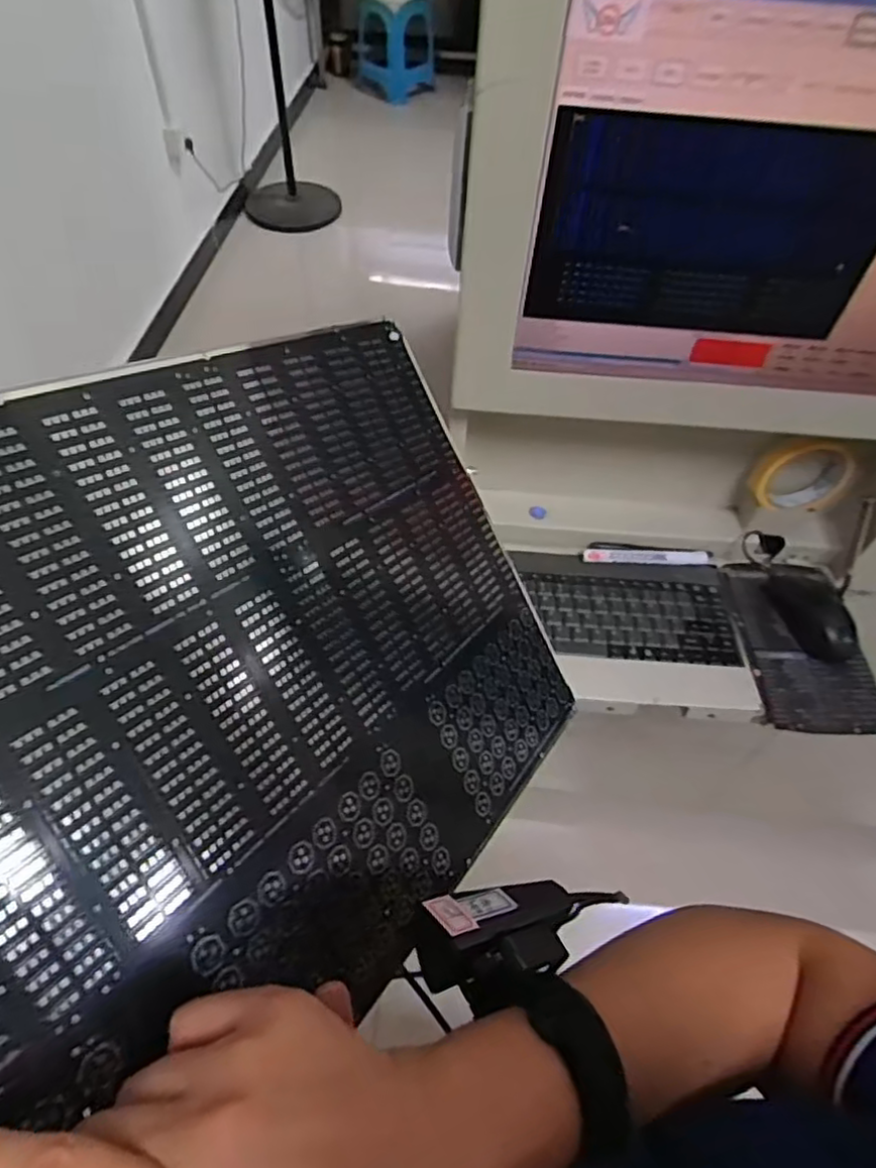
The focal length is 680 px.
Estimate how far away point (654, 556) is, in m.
0.765
